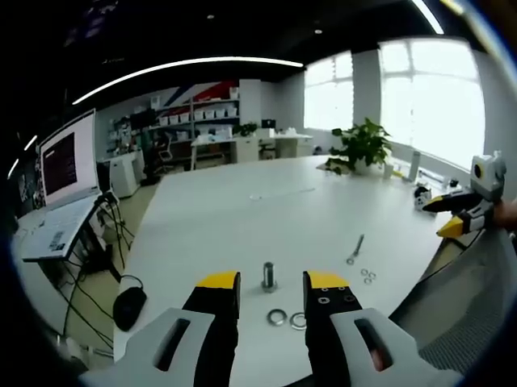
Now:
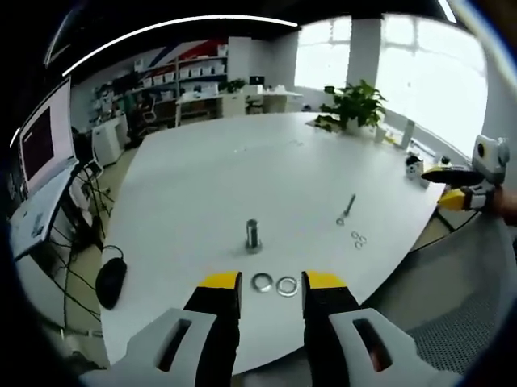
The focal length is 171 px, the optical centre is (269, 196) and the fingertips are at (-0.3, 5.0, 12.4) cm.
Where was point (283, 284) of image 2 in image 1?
[296, 319]
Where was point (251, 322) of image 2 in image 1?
[264, 350]
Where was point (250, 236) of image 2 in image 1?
[266, 277]
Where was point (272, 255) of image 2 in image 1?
[287, 294]
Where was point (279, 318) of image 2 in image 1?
[291, 349]
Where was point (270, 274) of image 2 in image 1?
[284, 310]
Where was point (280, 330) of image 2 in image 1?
[291, 359]
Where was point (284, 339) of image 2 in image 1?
[294, 367]
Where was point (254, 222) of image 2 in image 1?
[270, 265]
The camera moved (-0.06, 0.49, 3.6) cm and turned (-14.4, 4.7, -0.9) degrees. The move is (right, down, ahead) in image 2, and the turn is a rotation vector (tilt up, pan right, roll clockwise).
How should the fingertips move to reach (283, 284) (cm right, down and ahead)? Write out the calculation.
Same point in image 1: (296, 319)
Lens distortion: too large to triangulate
Depth ≈ 25.2 cm
Right of the camera ≈ 2.2 cm
Down from the camera ≈ 14.3 cm
From the fingertips = (right, down, depth) - fingertips = (2.2, 14.3, 25.2) - (-0.3, 5.0, 12.4) = (2.5, 9.3, 12.8) cm
If I closed now, would that point be between the fingertips? no
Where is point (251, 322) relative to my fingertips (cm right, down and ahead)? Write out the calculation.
Same point in image 1: (264, 350)
Lens distortion: too large to triangulate
Depth ≈ 19.9 cm
Right of the camera ≈ -2.7 cm
Down from the camera ≈ 18.4 cm
From the fingertips = (right, down, depth) - fingertips = (-2.7, 18.4, 19.9) - (-0.3, 5.0, 12.4) = (-2.4, 13.4, 7.5) cm
If I closed now, would that point be between the fingertips? no
